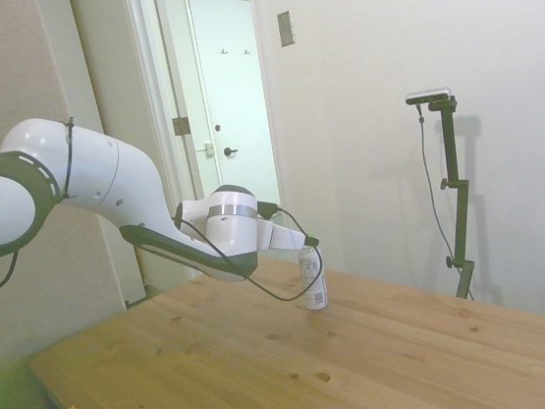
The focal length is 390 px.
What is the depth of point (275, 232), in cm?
81.2
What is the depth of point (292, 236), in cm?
82.2
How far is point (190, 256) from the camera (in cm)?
62.3
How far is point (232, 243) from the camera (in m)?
0.692
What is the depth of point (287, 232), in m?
0.816
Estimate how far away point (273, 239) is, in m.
0.812
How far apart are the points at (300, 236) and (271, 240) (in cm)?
6.5
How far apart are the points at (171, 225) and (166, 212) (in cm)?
2.2
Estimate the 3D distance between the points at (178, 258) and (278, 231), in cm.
23.9
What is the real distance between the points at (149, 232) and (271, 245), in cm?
29.2
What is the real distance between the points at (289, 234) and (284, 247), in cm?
2.9
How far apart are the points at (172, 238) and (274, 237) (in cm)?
25.7
